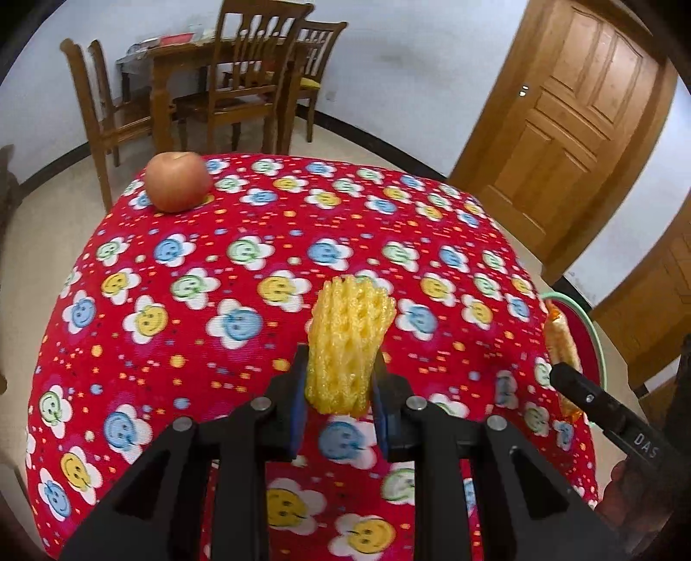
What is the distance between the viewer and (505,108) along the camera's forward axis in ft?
3.619

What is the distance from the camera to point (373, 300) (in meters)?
0.110

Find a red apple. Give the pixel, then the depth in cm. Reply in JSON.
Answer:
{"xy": [178, 181], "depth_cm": 20.7}

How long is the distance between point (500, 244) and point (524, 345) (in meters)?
0.172

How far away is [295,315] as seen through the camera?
0.635ft

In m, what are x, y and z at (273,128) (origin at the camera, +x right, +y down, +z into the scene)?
(-0.343, -0.778, 1.126)

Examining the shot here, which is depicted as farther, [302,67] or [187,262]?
[302,67]

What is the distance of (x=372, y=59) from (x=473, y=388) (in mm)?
1993

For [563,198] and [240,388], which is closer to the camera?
[240,388]

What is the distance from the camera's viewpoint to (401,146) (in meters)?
1.613

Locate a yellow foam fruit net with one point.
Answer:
(348, 345)

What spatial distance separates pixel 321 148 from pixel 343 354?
1816 millimetres

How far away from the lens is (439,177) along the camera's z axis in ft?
5.106

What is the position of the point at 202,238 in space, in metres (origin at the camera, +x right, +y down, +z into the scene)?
(-0.129, -0.043, 0.219)

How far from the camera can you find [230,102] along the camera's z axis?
0.877 metres

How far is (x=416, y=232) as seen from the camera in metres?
0.295

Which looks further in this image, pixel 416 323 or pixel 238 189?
pixel 238 189

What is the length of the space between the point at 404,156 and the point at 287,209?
65.18 inches

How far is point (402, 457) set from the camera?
6.2 cm
